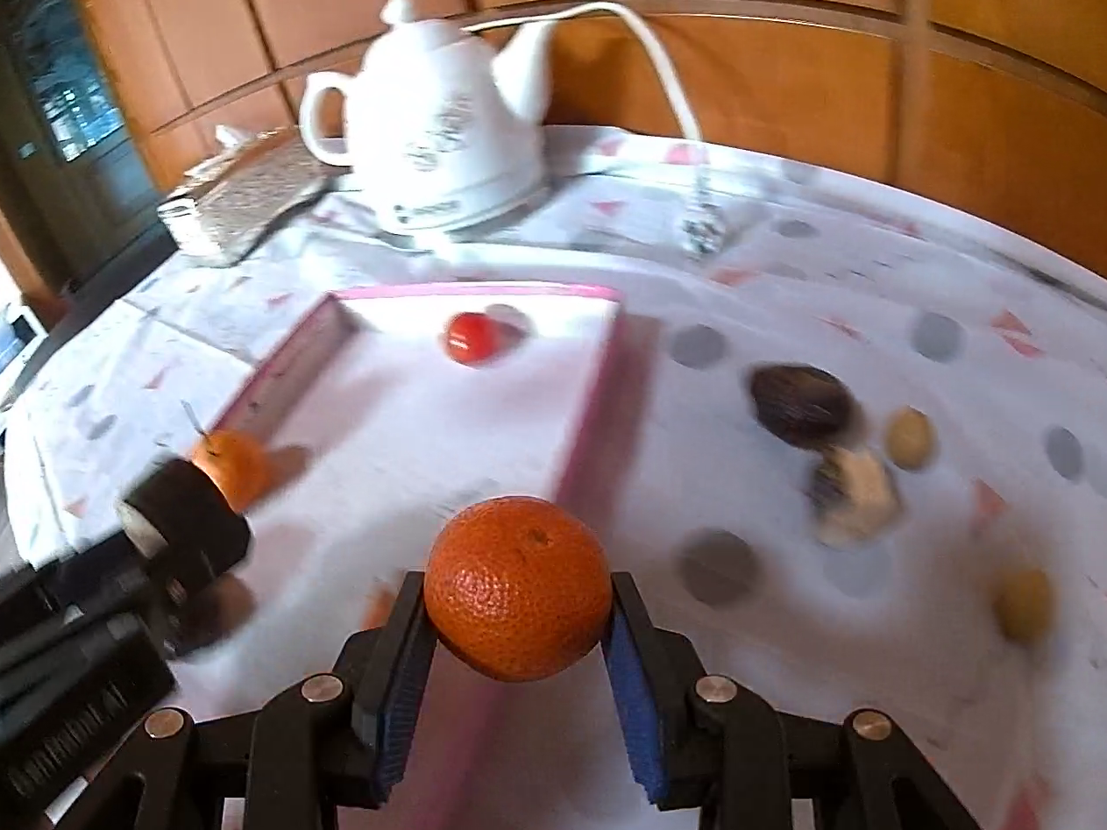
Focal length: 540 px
Which sits closer to the camera, the orange near (516, 591) or the dark wrinkled fruit near (803, 405), in this frame? Return JSON.
=> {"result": "orange"}
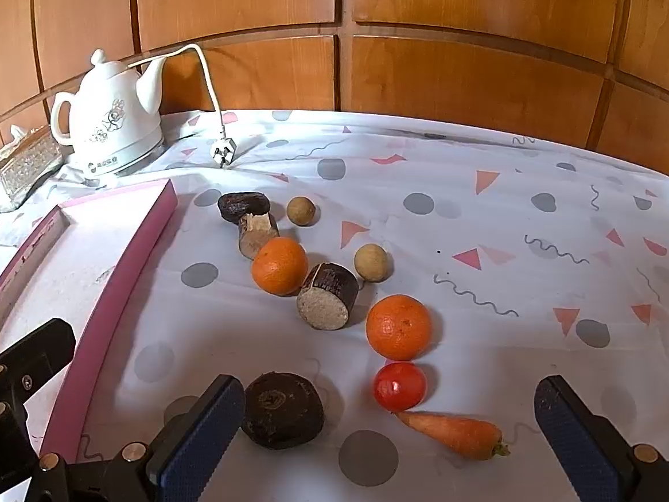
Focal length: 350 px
Which sits closer to the camera, the small red fruit near (397, 382) or the kettle near (114, 119), in this frame? Return JSON.
=> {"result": "small red fruit"}
